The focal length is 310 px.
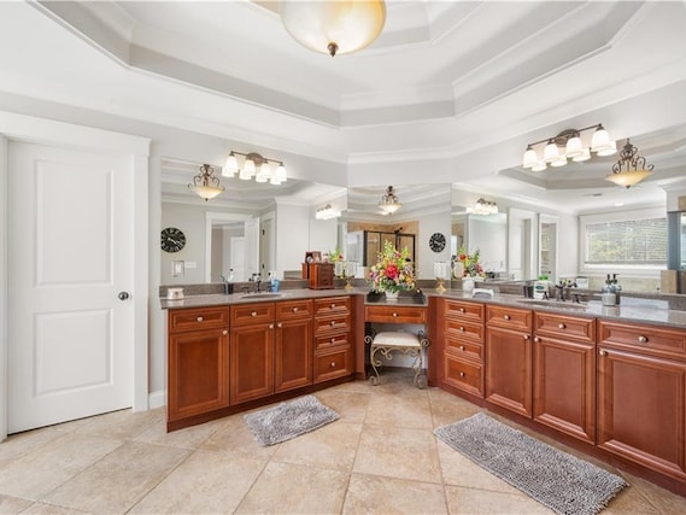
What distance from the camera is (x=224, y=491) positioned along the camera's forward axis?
1762mm

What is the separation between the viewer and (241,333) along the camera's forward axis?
2.65 meters

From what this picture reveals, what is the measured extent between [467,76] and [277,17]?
155 centimetres

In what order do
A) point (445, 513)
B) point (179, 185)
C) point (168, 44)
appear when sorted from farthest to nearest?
point (179, 185) > point (168, 44) > point (445, 513)

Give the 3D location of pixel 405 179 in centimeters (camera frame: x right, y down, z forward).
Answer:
(76, -94, 370)

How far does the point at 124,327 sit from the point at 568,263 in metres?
3.96

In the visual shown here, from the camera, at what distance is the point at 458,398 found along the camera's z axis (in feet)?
9.41

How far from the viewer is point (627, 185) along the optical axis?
2.34 meters

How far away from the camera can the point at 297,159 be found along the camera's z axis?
11.6 ft

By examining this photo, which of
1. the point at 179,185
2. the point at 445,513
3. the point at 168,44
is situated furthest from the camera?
the point at 179,185

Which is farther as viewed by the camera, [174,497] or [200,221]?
[200,221]

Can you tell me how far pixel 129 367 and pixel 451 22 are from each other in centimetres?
367

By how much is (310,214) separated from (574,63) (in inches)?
105

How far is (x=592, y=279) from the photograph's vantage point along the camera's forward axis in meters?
2.60

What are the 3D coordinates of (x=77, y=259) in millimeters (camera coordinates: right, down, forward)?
(-2120, 20, 2572)

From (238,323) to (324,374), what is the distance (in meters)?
1.04

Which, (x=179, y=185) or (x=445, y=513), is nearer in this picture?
(x=445, y=513)

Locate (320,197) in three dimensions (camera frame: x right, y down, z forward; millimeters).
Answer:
(-267, -721, 3732)

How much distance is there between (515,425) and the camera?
94.4 inches

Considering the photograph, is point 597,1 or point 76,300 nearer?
point 597,1

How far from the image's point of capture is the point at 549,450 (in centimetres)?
203

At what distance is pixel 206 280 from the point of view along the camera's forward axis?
3.07 metres

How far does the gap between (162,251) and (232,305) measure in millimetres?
850
